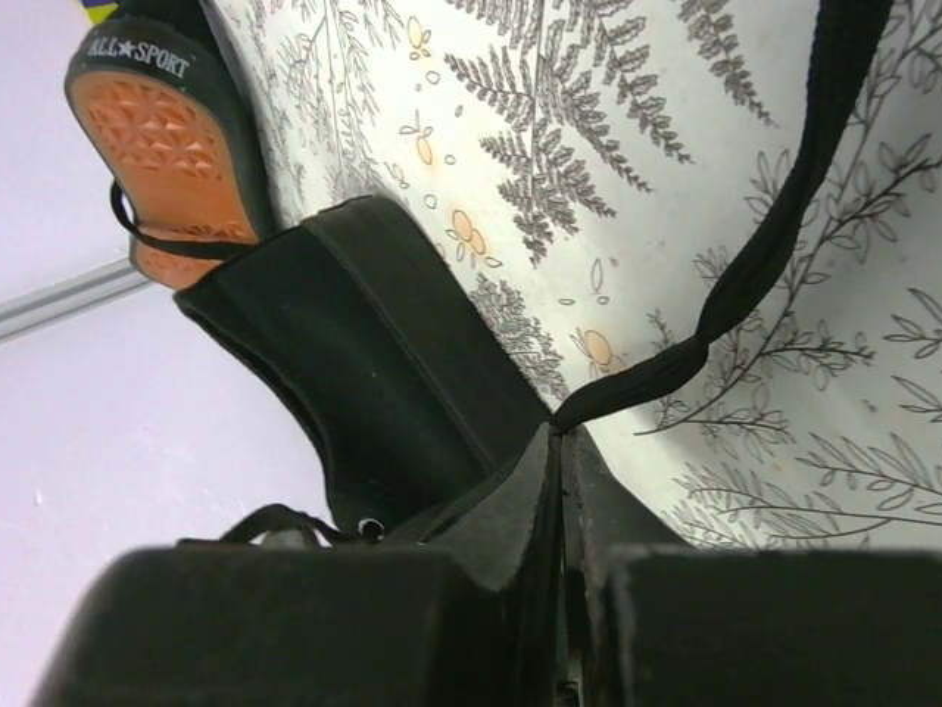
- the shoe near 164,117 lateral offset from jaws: Left: 0.17 metres
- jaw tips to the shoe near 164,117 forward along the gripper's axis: 0.17 metres
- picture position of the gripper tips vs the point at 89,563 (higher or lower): Higher
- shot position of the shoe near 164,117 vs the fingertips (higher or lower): Higher
